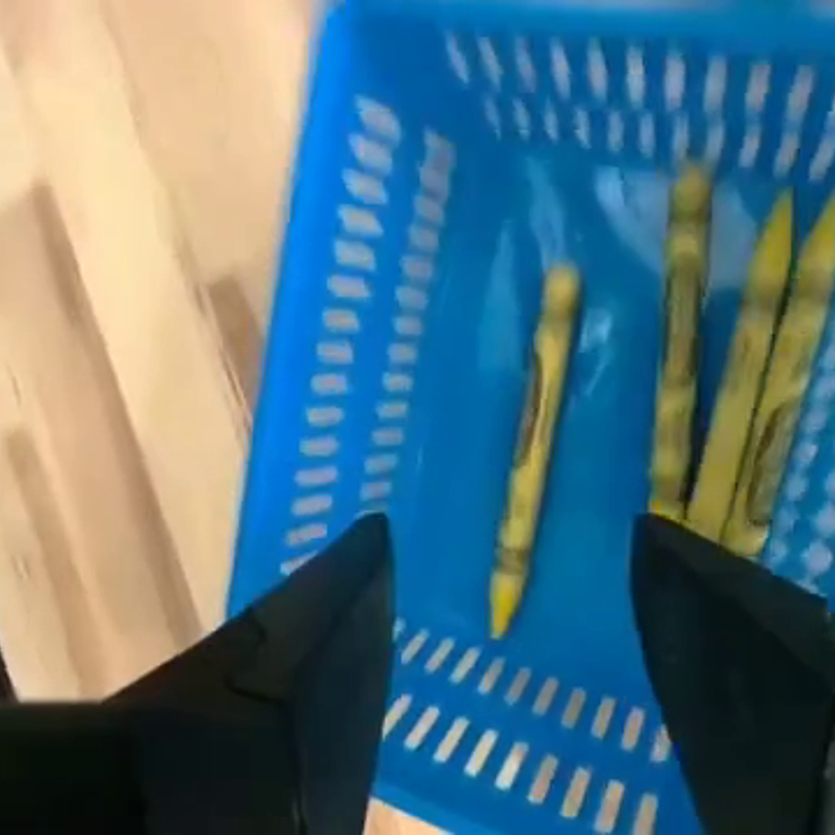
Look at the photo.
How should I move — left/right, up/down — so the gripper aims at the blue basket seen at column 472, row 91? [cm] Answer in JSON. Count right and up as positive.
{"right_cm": -0.7, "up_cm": 6.4}
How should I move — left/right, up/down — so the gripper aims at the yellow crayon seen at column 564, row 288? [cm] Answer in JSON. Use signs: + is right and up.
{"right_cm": 1.6, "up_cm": 2.1}
